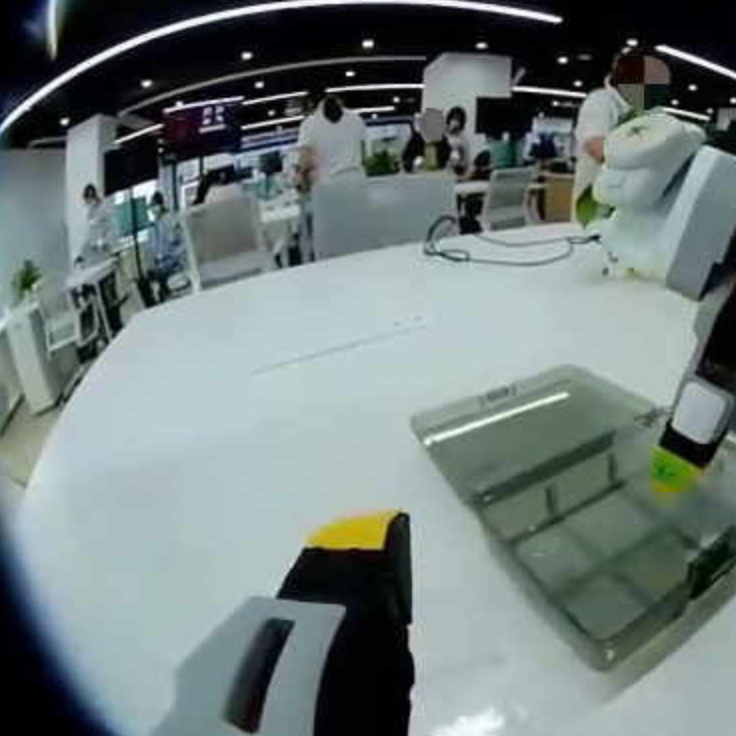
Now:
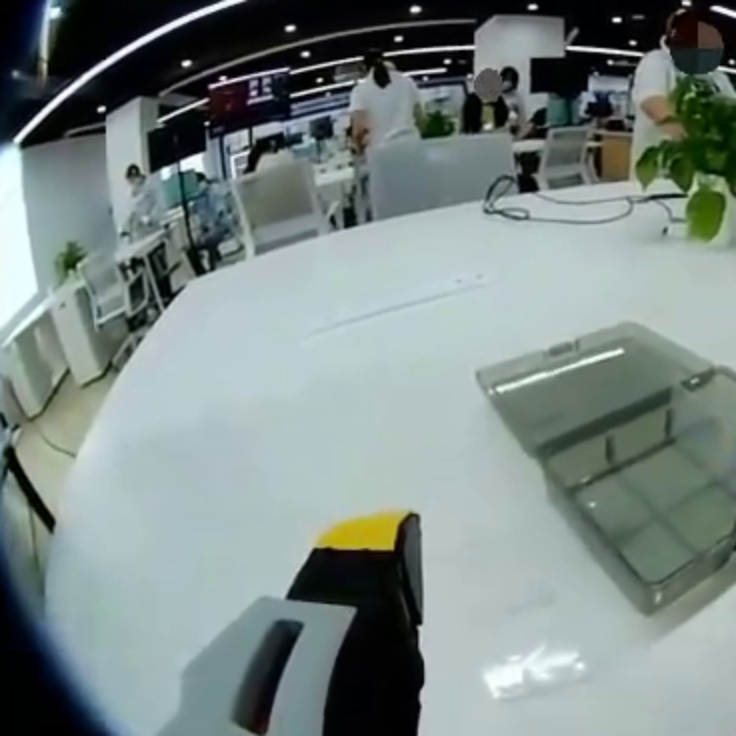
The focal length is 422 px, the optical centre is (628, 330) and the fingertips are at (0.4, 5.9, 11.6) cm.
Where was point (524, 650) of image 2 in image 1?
[473, 711]
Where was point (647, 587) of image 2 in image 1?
[597, 643]
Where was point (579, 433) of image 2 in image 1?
[518, 481]
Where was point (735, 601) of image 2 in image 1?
[692, 654]
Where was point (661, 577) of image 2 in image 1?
[611, 632]
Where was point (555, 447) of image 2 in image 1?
[493, 496]
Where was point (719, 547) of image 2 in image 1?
[673, 596]
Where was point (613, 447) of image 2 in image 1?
[554, 495]
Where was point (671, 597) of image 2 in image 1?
[624, 653]
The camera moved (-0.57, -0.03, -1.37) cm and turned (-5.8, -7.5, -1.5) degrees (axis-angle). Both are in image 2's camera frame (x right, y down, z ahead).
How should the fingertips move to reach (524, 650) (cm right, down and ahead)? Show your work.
Same point in image 1: (473, 711)
Lens distortion: too large to triangulate
Depth ≈ 16.5 cm
Right of the camera ≈ -5.3 cm
Down from the camera ≈ 16.3 cm
From the fingertips = (right, down, depth) - fingertips = (-5.3, 16.3, 16.5) - (0.4, 5.9, 11.6) = (-5.7, 10.4, 4.9) cm
Would the fingertips close on that exact spot? no
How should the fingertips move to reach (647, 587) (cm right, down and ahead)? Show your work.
Same point in image 1: (597, 643)
Lens distortion: too large to triangulate
Depth ≈ 16.7 cm
Right of the camera ≈ 0.8 cm
Down from the camera ≈ 11.7 cm
From the fingertips = (right, down, depth) - fingertips = (0.8, 11.7, 16.7) - (0.4, 5.9, 11.6) = (0.4, 5.8, 5.1) cm
Would the fingertips close on that exact spot? no
